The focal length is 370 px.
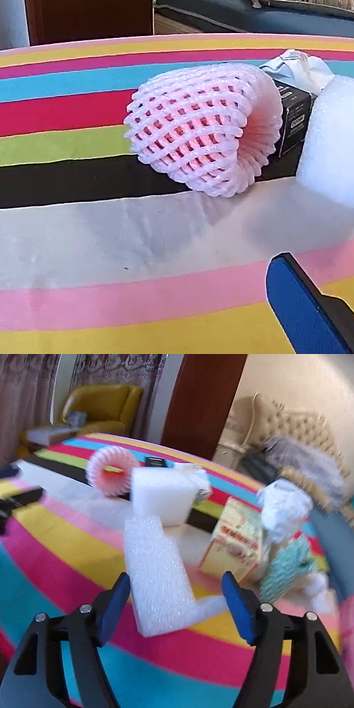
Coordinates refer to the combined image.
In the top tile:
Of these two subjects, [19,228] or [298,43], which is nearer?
[19,228]

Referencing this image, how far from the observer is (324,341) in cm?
8.1

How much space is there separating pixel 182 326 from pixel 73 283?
0.182ft

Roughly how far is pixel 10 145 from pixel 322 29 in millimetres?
1181

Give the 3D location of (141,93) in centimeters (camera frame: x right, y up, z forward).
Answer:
(-2.0, 4.9, 21.6)

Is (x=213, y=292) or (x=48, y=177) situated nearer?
(x=213, y=292)

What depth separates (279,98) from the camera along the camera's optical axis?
0.721ft

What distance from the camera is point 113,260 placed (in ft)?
0.599

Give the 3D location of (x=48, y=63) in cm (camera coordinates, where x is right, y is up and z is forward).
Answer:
(-14.9, 13.4, 40.4)

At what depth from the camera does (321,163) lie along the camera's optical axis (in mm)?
216

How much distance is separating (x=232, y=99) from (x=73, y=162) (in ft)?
0.392

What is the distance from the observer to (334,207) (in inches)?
8.68

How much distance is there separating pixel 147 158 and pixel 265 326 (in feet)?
0.372

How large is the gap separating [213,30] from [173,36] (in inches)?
45.68

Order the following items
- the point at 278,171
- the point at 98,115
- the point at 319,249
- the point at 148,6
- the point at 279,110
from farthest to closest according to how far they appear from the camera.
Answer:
the point at 148,6 → the point at 98,115 → the point at 278,171 → the point at 279,110 → the point at 319,249

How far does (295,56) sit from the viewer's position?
0.957ft

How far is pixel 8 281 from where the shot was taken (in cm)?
16.5

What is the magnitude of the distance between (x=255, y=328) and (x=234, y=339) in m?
0.011

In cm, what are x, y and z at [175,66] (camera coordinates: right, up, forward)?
(0.0, 12.2, 39.9)

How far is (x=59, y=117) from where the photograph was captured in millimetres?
298

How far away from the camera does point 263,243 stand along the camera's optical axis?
196mm

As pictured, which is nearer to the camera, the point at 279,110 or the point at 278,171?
the point at 279,110

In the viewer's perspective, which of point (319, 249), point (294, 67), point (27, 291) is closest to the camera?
point (27, 291)
